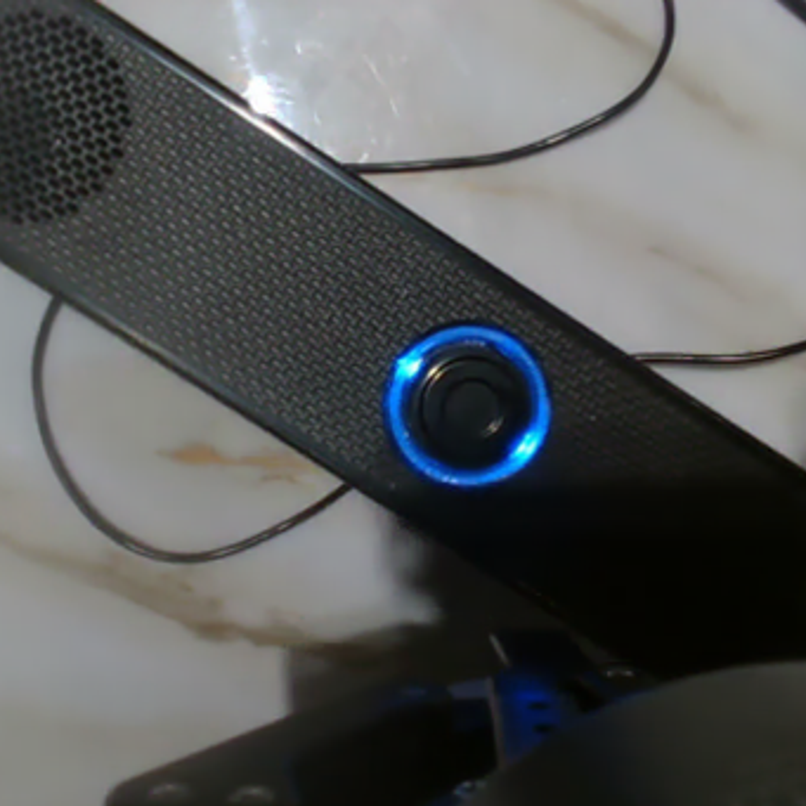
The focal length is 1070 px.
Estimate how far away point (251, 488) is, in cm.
29.7
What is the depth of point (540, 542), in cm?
24.1
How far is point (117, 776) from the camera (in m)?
0.304
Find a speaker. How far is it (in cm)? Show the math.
Position in the image: (20, 114)
Opposite edges: (372, 498), (513, 282)
Apparent size = √((513 - 372)² + (498 - 282)²) = 258 px
True size ≈ 5.7 cm
Depth = focal length · true size / apparent size = 1070 · 5.7 / 258 = 23.6 cm
